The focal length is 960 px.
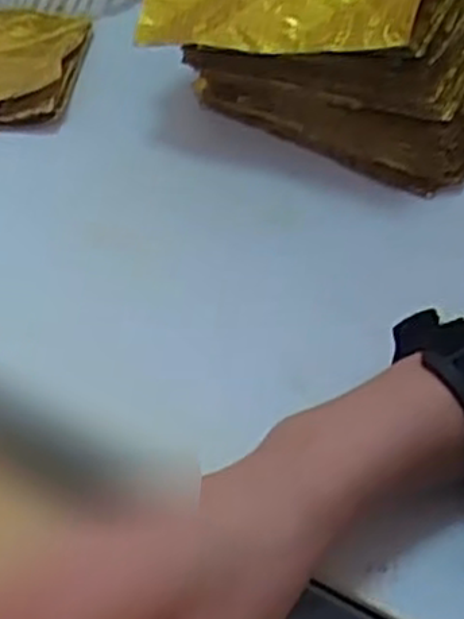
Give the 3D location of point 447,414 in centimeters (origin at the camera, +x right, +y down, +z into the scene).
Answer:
(7.5, 3.7, 34.2)

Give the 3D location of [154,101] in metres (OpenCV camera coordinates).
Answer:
(-0.046, -0.123, 0.567)

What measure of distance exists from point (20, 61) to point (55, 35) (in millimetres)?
34

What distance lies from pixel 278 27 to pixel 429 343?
0.191 metres

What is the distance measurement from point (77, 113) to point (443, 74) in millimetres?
208

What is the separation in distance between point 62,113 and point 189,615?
1.110 ft

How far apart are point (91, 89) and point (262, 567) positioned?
0.348 meters

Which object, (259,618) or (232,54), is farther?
(232,54)

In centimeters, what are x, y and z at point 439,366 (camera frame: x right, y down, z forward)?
(7.4, 2.0, 35.2)

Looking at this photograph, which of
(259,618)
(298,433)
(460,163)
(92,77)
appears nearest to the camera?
(259,618)

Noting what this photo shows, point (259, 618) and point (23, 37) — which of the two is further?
point (23, 37)

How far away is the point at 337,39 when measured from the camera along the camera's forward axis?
0.454m

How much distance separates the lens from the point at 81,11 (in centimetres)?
63.4

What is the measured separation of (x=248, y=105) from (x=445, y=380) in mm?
245

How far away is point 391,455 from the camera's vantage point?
1.082 ft

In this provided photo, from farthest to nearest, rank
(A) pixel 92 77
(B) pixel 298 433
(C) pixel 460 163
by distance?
(A) pixel 92 77
(C) pixel 460 163
(B) pixel 298 433

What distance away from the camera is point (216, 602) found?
0.296 metres

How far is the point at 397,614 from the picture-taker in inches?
13.76

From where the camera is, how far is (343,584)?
1.165ft

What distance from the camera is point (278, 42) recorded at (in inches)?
18.43

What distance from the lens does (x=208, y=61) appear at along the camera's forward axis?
0.512 m

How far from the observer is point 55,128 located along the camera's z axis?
1.798 feet
